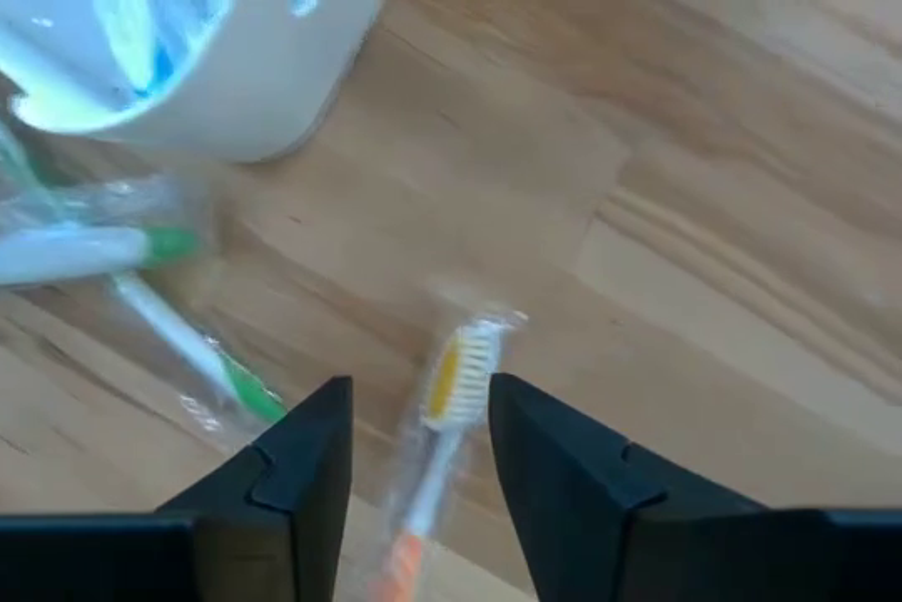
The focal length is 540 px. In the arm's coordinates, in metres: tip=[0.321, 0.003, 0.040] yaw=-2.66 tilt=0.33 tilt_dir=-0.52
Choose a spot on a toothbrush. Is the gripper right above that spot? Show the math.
Toothbrush: pixel (458, 392)
Where the gripper would land: (444, 353)
Offset right in the picture ≈ 0.004 m
Offset up in the picture ≈ -0.010 m
Picture right, in the arm's axes = (cos(yaw), sin(yaw)) = (cos(-2.66), sin(-2.66)) = (-0.886, -0.463)
Picture up, in the arm's axes = (-sin(yaw), cos(yaw)) = (0.463, -0.886)
Move = offset right * picture right + offset up * picture up = 0.004 * (-0.886, -0.463) + (-0.010) * (0.463, -0.886) = (-0.008, 0.007) m
Target = tip + move = (0.321, 0.003) + (-0.008, 0.007) = (0.313, 0.010) m
Distance to move = sqrt((-0.008)^2 + 0.007^2) = 0.011 m
Lined up (within 0.02 m)? 0.011 < 0.02, so yes
